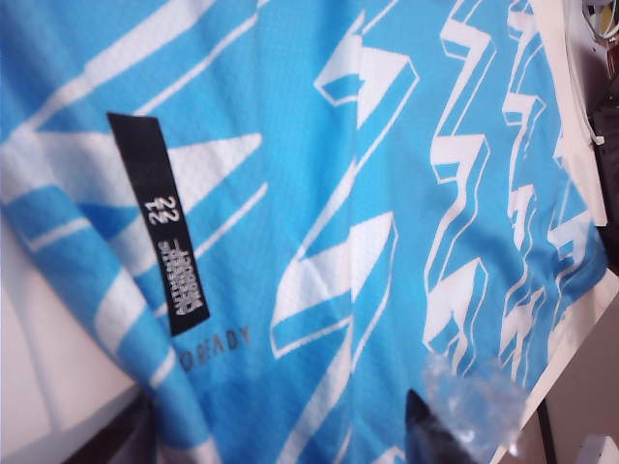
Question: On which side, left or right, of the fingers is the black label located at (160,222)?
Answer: Left.

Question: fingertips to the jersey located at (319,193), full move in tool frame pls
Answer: 0.9cm to the right, 2.8cm up, 5.2cm forward.

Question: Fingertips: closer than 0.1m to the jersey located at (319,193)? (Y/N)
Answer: Y.

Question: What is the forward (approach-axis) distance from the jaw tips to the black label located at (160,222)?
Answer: 1.9cm.

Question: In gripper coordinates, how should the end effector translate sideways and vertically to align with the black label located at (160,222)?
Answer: 2.5cm to the left, 3.5cm up.

